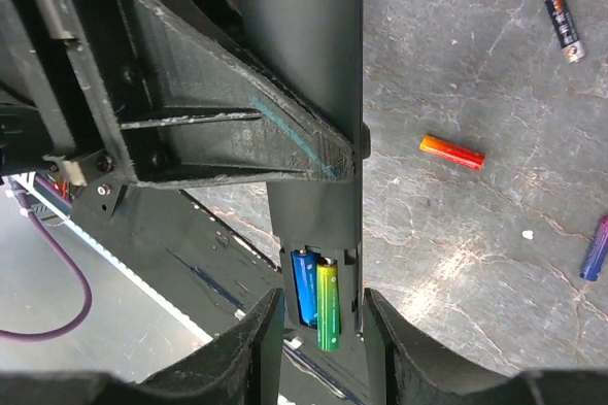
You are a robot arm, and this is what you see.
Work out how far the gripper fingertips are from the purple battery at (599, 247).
Roughly 0.206 m.
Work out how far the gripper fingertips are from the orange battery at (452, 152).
Roughly 0.166 m.
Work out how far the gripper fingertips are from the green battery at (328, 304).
Roughly 0.034 m.
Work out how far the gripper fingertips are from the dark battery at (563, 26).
Roughly 0.210 m.
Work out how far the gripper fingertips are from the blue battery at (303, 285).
Roughly 0.035 m.
